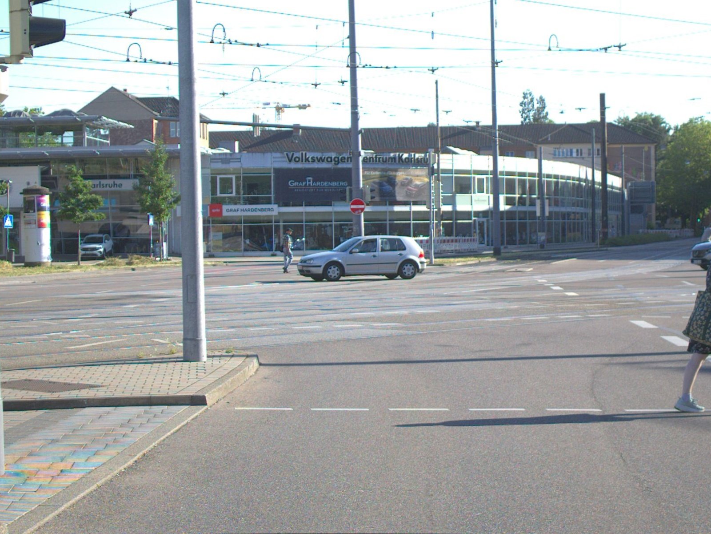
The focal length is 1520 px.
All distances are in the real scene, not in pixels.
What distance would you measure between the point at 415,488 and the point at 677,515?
63.7 inches

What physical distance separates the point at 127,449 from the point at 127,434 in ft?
2.52

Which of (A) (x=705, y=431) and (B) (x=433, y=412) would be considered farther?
(B) (x=433, y=412)

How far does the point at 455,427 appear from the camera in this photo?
40.5 ft

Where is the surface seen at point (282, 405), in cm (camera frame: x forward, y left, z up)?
(1377, 66, -124)

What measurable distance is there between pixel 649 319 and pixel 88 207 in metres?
51.9

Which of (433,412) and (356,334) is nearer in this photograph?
(433,412)

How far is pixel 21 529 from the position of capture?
7.82 metres

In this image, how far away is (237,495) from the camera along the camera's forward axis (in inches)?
354

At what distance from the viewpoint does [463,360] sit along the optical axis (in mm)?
18758

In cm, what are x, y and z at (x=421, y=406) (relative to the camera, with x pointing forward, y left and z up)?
(1377, -59, -126)

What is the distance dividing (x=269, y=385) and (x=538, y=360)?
4589 millimetres

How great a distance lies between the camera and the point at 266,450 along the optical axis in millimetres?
10816

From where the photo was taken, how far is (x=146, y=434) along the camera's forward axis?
37.9ft

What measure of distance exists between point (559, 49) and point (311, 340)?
13795mm

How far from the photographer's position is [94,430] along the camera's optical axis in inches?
465

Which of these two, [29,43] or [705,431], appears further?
[705,431]

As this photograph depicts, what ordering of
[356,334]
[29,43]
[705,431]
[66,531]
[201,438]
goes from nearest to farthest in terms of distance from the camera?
[66,531]
[29,43]
[201,438]
[705,431]
[356,334]

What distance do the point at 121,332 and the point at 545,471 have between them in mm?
14278

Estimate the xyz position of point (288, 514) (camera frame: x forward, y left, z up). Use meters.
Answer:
(8.43, 0.37, -1.36)

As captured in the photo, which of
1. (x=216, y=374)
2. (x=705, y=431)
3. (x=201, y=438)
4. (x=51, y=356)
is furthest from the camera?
(x=51, y=356)

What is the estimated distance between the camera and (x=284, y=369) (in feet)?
56.7

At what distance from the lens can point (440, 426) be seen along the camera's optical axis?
40.2ft
